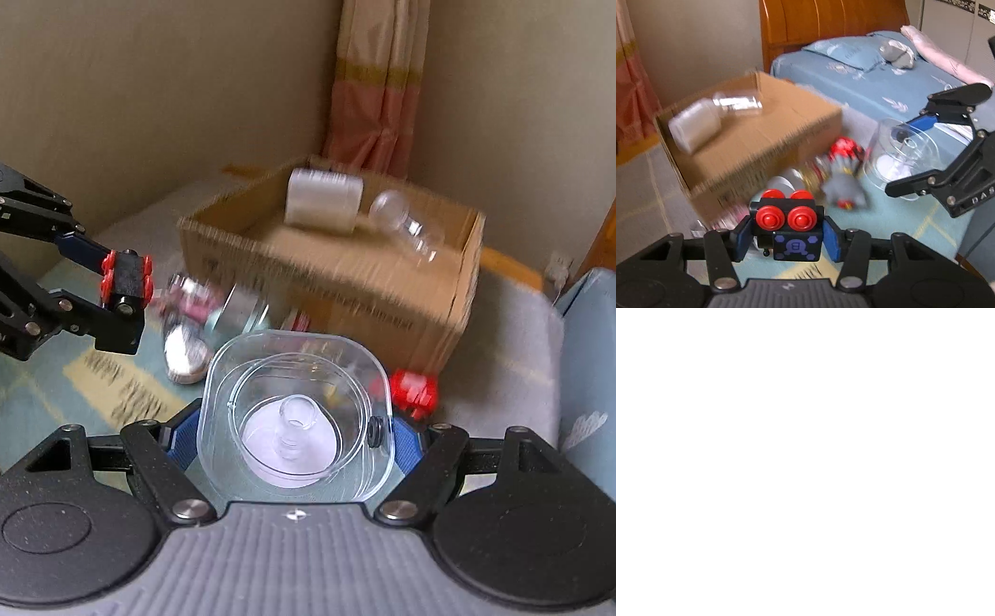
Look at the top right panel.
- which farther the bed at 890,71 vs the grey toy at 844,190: The bed.
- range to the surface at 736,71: 48.1 inches.
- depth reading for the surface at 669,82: 37.7 inches.
